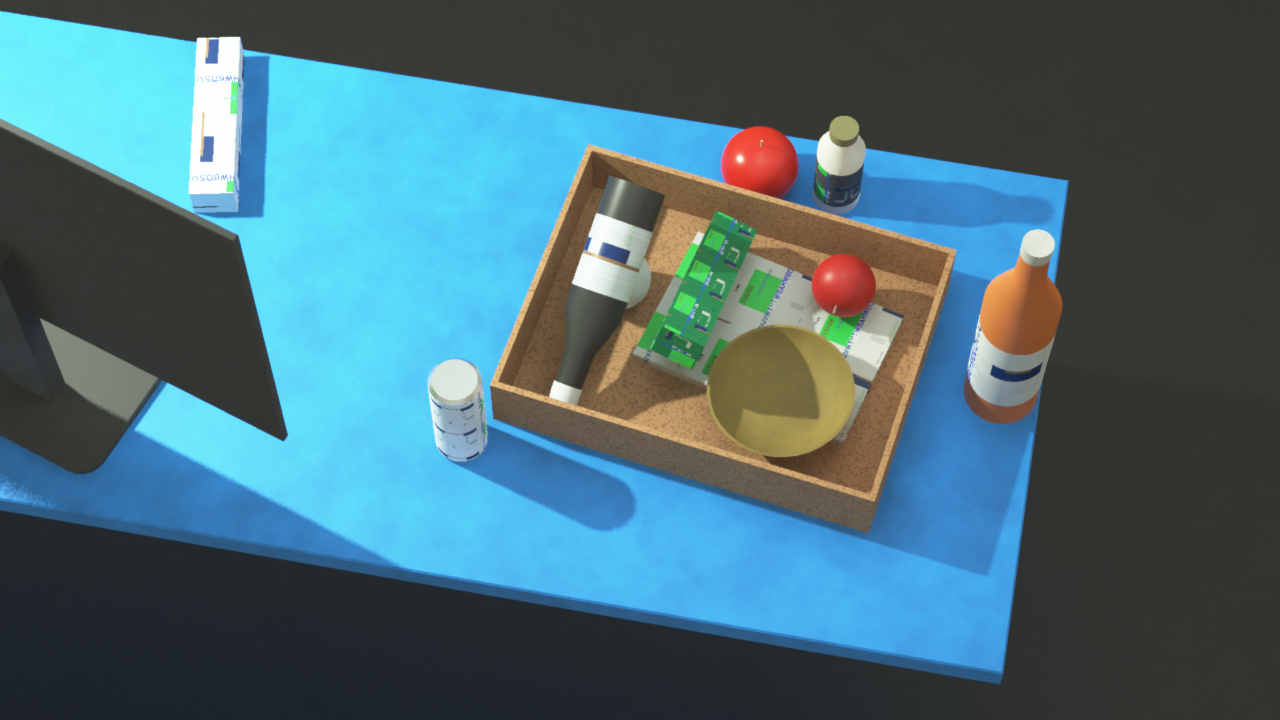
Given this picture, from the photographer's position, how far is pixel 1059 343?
3586 millimetres

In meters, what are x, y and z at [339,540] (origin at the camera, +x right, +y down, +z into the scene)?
(-0.300, 0.180, 2.754)

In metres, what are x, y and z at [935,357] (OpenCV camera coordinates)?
(0.306, -0.003, 2.852)

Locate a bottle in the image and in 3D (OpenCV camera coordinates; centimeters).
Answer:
[839,167], at (20.6, -19.9, 285.1)

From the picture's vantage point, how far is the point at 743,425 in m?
2.79

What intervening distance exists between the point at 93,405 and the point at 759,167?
2.391ft

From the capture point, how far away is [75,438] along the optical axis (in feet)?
9.17

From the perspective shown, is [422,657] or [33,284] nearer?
[33,284]

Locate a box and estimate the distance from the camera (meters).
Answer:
[217, 125], 2.935 meters

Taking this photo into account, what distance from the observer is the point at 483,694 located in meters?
3.36

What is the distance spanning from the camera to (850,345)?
9.327 ft

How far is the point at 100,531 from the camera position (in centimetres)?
345.7

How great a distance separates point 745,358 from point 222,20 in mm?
1300

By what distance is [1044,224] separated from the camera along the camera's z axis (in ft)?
9.60

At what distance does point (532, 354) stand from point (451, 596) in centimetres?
65.3

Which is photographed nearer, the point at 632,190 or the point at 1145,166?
the point at 632,190

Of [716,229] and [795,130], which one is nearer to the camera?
[716,229]

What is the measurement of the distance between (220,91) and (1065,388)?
3.967ft

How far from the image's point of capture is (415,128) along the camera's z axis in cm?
298.1
